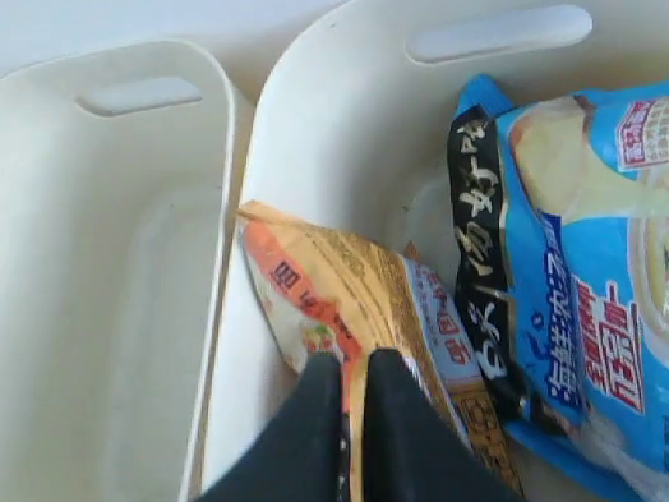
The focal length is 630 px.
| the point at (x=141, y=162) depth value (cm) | 38.5 |
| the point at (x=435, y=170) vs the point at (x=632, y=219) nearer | point at (x=632, y=219) |
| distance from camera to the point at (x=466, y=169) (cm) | 26.7 |
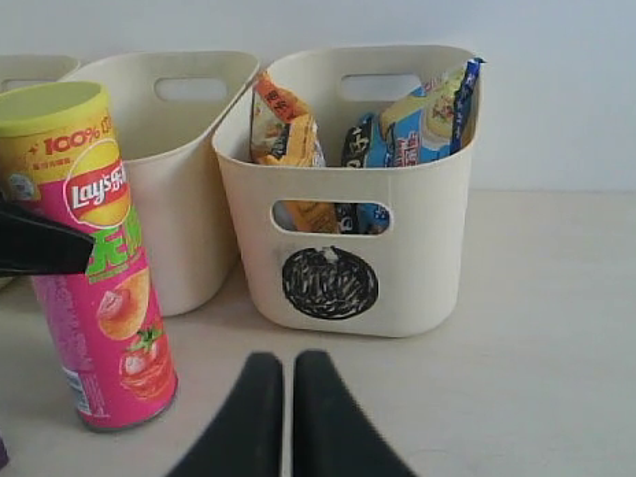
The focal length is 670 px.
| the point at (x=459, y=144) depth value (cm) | 48.5 |
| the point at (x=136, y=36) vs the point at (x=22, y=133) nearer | point at (x=22, y=133) |
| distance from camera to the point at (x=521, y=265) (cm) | 55.3 |
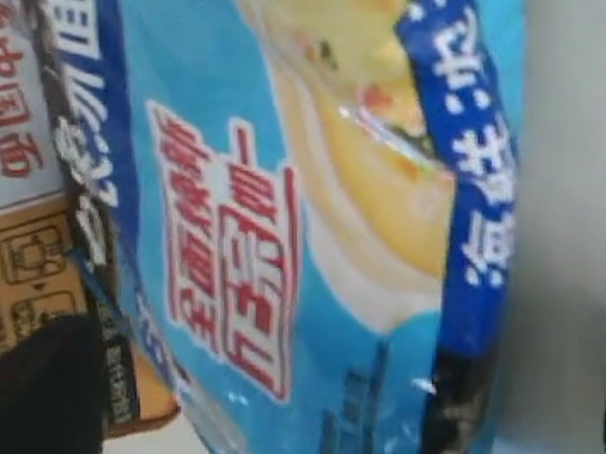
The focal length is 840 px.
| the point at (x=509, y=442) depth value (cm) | 14.6 |
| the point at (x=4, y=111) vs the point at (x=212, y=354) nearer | point at (x=212, y=354) |
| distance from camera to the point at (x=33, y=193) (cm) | 26.0 |
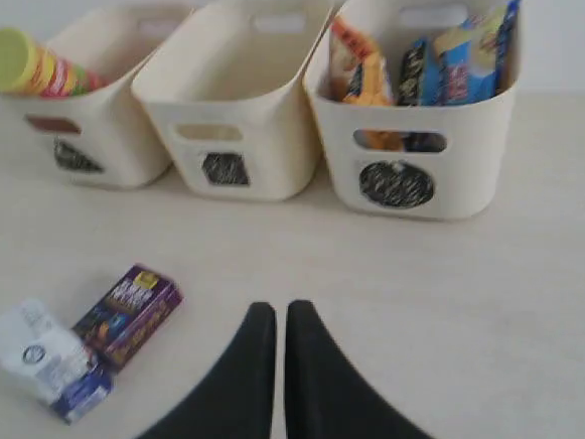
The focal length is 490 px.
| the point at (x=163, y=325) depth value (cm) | 45.7 |
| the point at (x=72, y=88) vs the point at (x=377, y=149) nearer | point at (x=377, y=149) |
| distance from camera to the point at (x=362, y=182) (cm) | 46.9 |
